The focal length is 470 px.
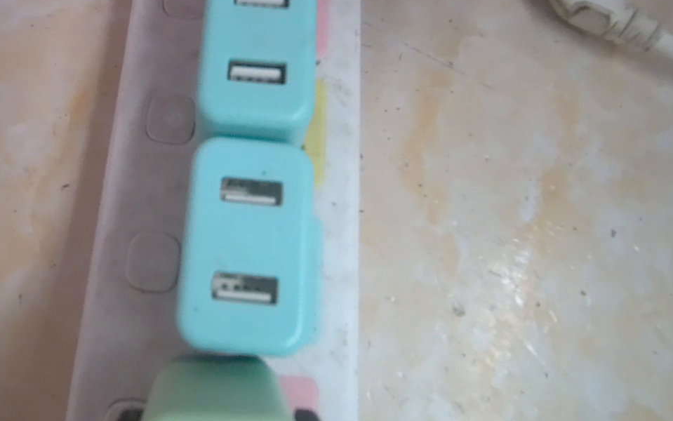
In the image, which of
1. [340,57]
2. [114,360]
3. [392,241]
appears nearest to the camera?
[114,360]

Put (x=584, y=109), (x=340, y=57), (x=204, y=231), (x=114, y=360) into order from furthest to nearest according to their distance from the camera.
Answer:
(x=584, y=109) → (x=340, y=57) → (x=114, y=360) → (x=204, y=231)

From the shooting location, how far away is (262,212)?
0.094 meters

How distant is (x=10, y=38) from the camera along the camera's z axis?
0.158 meters

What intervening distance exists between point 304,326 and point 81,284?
9.7 centimetres

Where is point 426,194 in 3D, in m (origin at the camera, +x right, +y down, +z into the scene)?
(0.030, -0.006, 0.187)

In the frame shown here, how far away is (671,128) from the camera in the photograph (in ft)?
0.711

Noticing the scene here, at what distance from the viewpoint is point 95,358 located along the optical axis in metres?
0.119

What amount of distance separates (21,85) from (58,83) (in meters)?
0.014

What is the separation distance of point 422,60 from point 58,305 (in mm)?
161

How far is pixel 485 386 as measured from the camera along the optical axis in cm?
17.7

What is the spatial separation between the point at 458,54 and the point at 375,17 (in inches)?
1.40

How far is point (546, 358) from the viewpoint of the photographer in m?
0.184

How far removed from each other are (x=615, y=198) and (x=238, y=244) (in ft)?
0.533

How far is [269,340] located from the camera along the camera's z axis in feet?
0.295

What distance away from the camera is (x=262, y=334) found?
9.0 centimetres

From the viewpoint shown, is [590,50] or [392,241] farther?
[590,50]

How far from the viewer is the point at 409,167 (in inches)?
7.38

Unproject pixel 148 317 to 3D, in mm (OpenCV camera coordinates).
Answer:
(-52, 28, 125)

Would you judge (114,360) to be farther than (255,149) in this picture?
Yes

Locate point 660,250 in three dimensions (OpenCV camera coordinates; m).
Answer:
(0.109, 0.012, 0.203)
